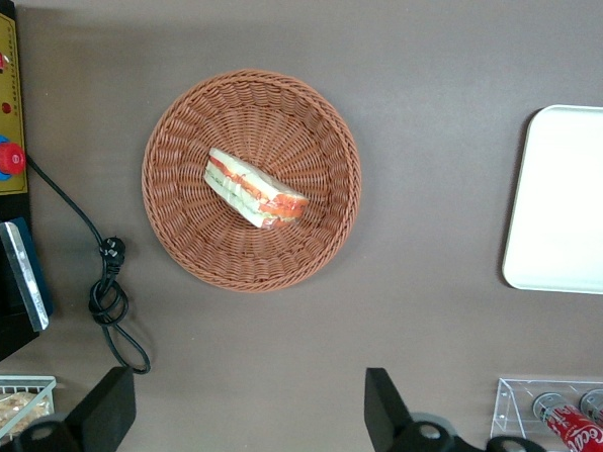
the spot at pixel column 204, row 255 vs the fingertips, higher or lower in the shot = higher
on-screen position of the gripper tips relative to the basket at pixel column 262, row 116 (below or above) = below
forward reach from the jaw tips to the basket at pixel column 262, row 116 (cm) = 41.2
